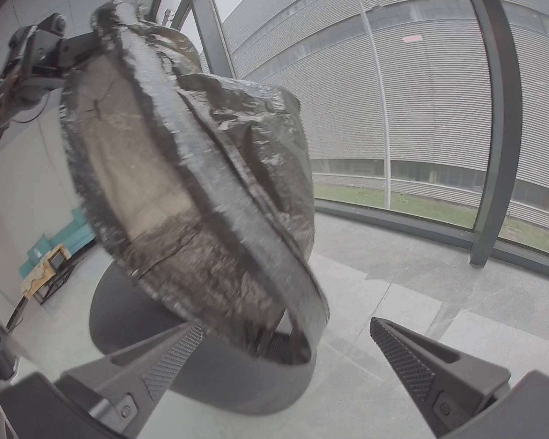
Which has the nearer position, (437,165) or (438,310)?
(438,310)

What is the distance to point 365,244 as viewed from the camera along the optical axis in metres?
0.705

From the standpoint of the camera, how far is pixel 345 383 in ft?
1.048

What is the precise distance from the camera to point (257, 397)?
18.2 cm

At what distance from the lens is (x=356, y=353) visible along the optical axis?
374 millimetres

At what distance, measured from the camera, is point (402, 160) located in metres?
0.615

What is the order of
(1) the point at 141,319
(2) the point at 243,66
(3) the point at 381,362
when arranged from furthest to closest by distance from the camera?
(2) the point at 243,66, (3) the point at 381,362, (1) the point at 141,319

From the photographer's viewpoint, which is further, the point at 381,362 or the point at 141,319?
the point at 381,362

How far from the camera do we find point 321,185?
1017 millimetres

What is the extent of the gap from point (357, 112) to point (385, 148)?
19.1 centimetres

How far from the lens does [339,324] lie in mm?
463

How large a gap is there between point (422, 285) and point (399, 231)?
299 millimetres

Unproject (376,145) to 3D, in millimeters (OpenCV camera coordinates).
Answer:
(424, -316, 671)

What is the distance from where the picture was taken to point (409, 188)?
25.38 inches

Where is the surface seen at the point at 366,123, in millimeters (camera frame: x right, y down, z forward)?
(377, -404, 650)

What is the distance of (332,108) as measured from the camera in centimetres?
72.9

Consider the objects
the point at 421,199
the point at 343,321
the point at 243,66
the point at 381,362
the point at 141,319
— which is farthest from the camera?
the point at 243,66

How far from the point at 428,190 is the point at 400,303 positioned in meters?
0.467

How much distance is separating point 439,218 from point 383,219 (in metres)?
0.250

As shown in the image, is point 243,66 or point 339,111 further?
point 243,66

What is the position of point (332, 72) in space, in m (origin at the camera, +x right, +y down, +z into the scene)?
(0.239, -0.629, 0.629)

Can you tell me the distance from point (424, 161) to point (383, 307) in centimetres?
55.6

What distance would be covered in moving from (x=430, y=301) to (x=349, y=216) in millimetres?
553
